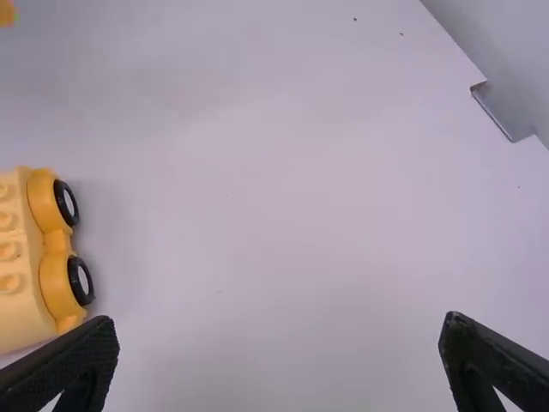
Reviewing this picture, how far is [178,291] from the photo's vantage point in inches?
7.90

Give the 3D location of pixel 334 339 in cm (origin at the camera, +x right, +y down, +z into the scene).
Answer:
(3.6, 7.9, 20.4)

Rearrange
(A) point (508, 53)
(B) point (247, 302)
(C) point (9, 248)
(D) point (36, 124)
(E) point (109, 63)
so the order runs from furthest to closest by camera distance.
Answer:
(A) point (508, 53) > (E) point (109, 63) > (D) point (36, 124) > (B) point (247, 302) > (C) point (9, 248)

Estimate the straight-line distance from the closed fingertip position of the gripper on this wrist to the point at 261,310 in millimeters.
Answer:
113

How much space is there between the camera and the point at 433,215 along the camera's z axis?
251 mm

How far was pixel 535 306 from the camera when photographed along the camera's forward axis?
0.773ft

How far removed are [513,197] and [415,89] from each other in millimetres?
123

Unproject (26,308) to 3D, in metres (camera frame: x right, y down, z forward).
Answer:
(-0.115, 0.046, 0.154)

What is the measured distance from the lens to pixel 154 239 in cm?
21.0

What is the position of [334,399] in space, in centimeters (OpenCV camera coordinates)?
(3.4, 10.9, 19.1)

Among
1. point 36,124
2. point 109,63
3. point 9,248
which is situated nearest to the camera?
point 9,248

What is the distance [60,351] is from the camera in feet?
0.24

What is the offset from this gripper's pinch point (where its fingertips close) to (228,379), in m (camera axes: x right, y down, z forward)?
(-0.027, 0.060, 0.092)

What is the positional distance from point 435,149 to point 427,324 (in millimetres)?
141

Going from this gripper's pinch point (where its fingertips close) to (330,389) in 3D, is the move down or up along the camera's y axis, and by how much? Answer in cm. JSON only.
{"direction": "down", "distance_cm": 6.9}

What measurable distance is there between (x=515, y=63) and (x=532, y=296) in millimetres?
221

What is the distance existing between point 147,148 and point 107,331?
6.62 inches

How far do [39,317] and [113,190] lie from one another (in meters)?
0.09

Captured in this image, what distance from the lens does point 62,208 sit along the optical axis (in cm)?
18.3

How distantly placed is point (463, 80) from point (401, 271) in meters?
0.21

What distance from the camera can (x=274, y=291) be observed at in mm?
210

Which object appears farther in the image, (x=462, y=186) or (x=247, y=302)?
(x=462, y=186)

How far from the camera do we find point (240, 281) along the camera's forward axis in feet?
0.69

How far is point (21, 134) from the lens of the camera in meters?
0.22

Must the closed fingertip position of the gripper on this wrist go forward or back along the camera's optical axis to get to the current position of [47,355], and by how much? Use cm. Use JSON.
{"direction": "back", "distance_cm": 2.6}

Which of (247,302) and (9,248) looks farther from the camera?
(247,302)

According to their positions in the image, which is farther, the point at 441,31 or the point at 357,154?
the point at 441,31
